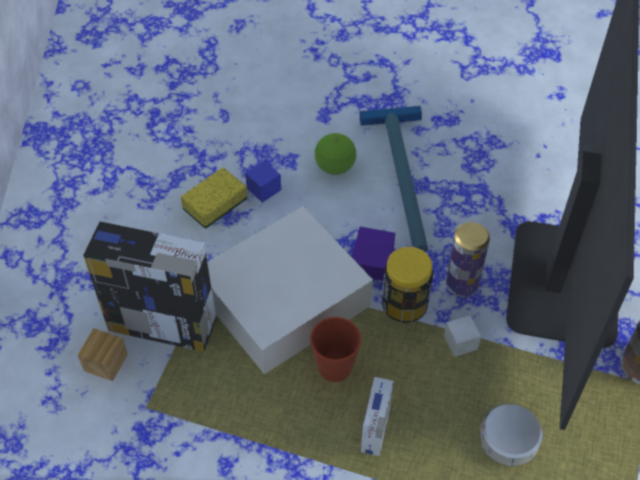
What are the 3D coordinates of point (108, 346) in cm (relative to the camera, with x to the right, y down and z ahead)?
(-31.1, 15.7, 144.9)

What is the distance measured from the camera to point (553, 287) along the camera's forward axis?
154.2cm

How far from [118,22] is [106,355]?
789 millimetres

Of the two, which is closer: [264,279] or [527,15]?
[264,279]

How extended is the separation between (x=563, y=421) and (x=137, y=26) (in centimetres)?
113.7

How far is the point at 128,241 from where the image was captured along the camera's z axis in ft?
4.500

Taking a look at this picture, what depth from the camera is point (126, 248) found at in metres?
1.365

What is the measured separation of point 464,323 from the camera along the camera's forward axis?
4.868ft

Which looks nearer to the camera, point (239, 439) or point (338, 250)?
point (239, 439)

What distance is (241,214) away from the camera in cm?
165.8

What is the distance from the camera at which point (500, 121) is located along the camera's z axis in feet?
5.861

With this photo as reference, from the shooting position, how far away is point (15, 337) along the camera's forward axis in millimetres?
1515

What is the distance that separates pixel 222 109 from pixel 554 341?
73.0 centimetres

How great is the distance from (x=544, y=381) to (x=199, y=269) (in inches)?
21.25

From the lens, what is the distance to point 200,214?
1.617 meters

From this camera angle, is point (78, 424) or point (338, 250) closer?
point (78, 424)

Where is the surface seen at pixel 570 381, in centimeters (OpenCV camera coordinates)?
(33.4, 18.9, 131.2)
